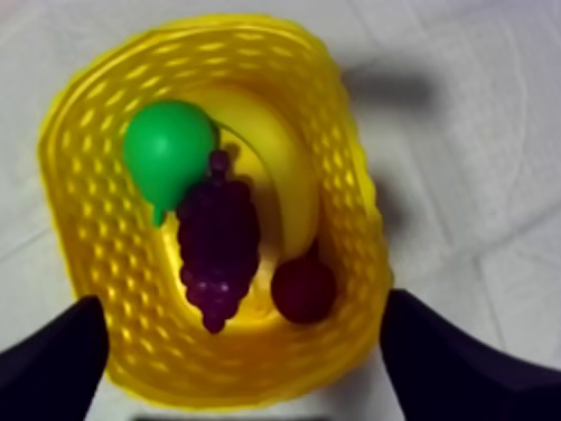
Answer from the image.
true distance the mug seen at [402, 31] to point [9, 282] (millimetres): mug not visible
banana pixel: [287, 168]
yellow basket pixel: [85, 168]
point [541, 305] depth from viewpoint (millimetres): 308
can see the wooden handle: no
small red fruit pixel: [305, 289]
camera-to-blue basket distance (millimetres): not in view
